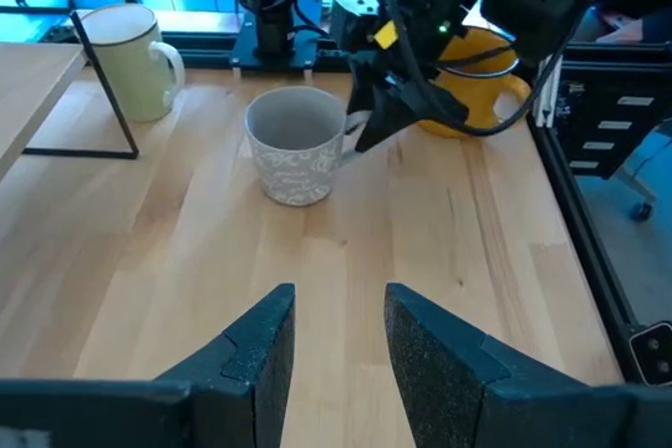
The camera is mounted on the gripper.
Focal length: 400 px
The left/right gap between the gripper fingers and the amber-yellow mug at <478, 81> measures 190mm right.
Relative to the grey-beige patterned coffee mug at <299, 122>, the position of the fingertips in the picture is lower.
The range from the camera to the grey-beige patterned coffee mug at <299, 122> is 465mm.
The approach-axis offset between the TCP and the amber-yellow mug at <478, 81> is 389mm.
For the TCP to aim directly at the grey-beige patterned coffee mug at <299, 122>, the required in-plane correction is 14mm left and 11mm up.
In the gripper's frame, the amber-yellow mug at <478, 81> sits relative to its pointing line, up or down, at 57mm up.
